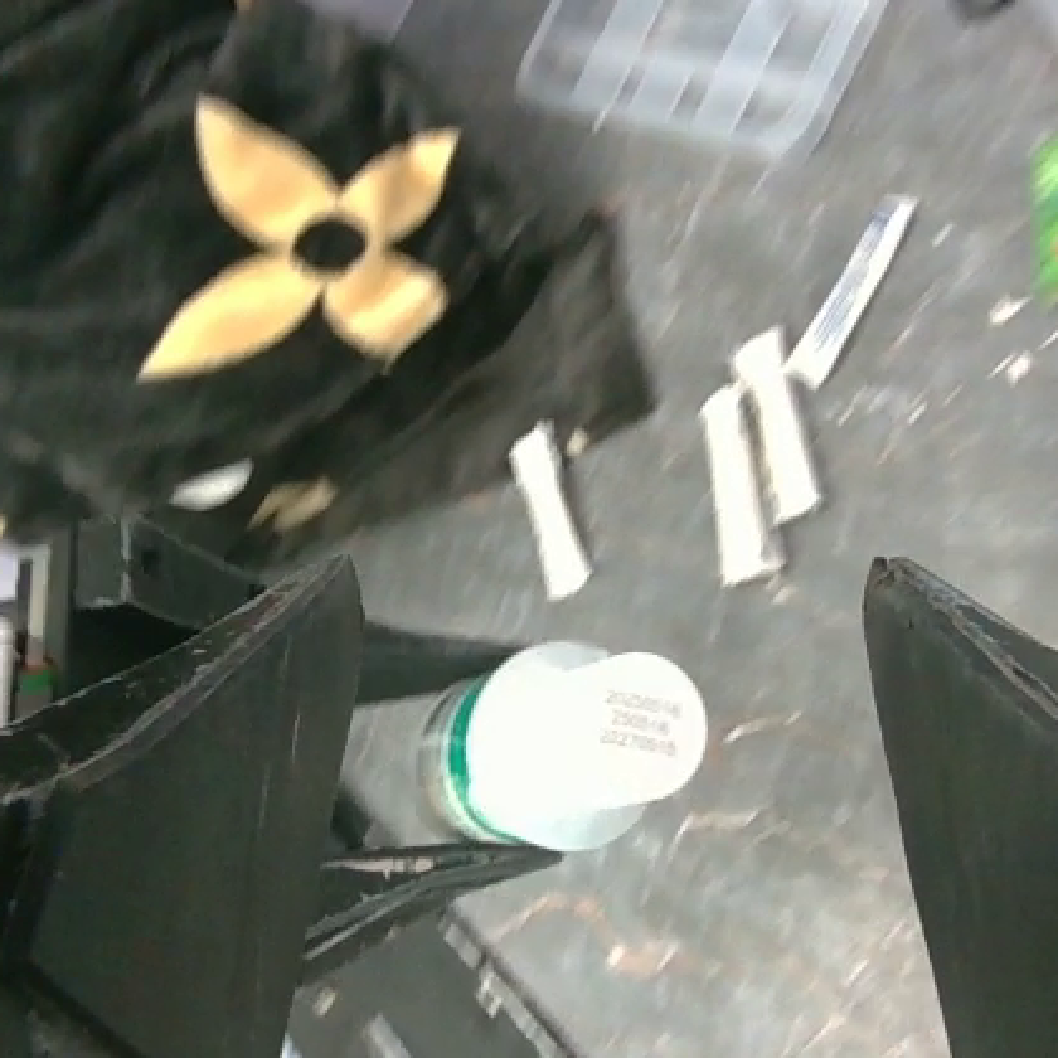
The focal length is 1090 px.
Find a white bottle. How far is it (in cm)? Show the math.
Position in the image: (563, 741)
Opposite edges: (550, 847), (577, 642)
Apparent size = √((577 − 550)² + (847 − 642)²) = 207 px
Actual size ≈ 4.5 cm
Depth = focal length × actual size ÷ apparent size = 1090 × 4.5 ÷ 207 = 23.7 cm
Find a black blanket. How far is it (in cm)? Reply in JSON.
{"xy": [81, 207], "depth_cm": 48.1}
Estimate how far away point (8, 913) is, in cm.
6.3
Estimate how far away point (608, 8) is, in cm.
61.5
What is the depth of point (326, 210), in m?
0.51
